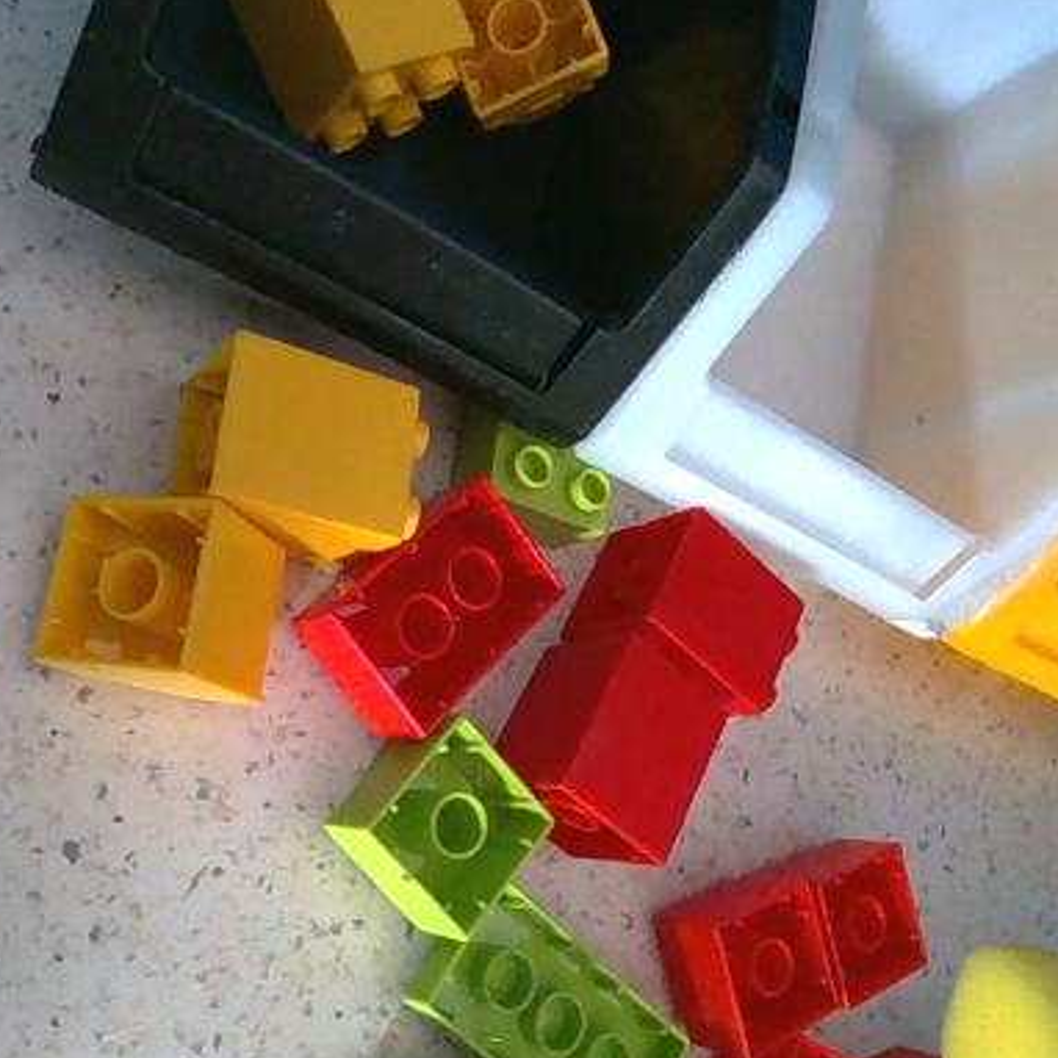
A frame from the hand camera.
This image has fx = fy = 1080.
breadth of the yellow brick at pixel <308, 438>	3.4 cm
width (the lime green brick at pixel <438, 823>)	3.5 cm
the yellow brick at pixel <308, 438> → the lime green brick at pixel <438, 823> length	8.1 cm
